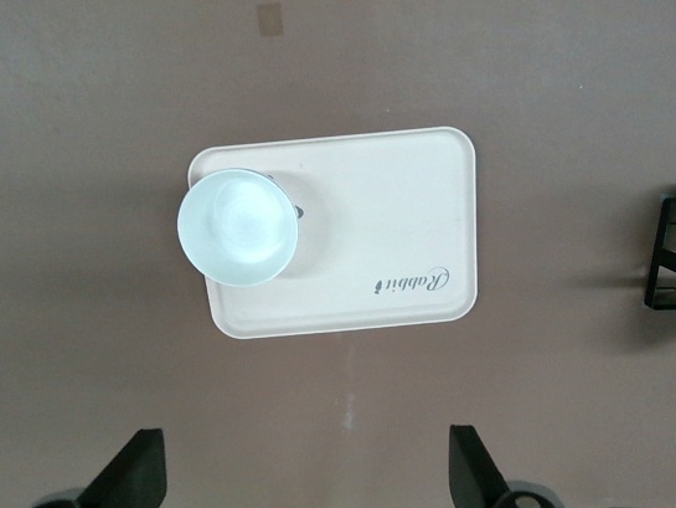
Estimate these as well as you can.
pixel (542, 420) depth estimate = 610mm
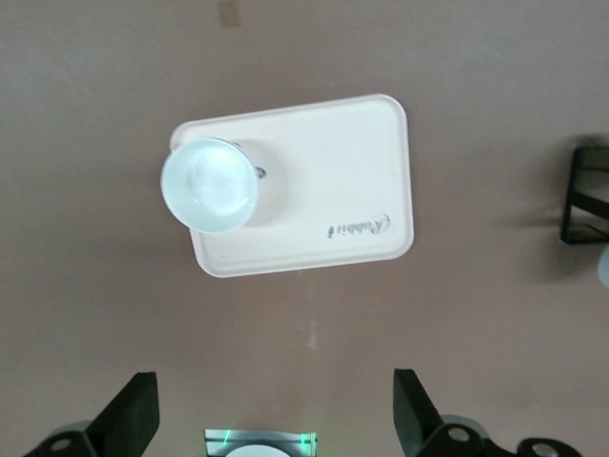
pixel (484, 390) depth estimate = 632mm
